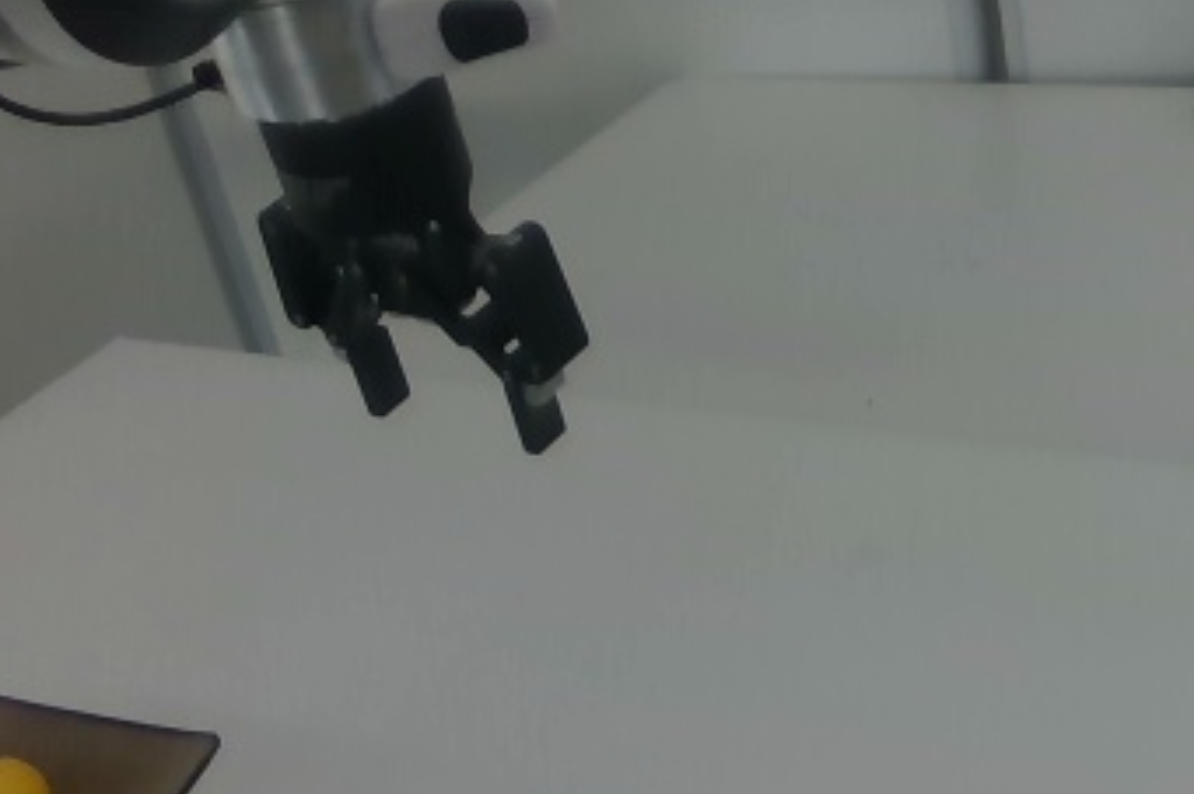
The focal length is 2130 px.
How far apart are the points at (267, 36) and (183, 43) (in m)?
0.07
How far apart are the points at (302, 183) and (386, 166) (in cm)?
3.5
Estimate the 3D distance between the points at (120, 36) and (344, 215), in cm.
14.9
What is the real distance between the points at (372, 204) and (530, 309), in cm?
7.3
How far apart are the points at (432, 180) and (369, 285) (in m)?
0.07
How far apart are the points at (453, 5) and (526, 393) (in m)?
0.17
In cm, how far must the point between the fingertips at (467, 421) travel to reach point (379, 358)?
5.0
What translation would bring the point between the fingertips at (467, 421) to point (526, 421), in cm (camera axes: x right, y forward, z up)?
3.2, -4.2, -0.2
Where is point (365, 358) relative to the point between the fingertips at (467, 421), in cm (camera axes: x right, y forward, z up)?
-4.5, 0.2, 2.8
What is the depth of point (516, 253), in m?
0.84
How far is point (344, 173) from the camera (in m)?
0.82
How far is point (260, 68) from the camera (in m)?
0.79
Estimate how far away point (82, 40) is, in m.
0.69
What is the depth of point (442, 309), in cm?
86.2
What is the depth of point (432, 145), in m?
0.83
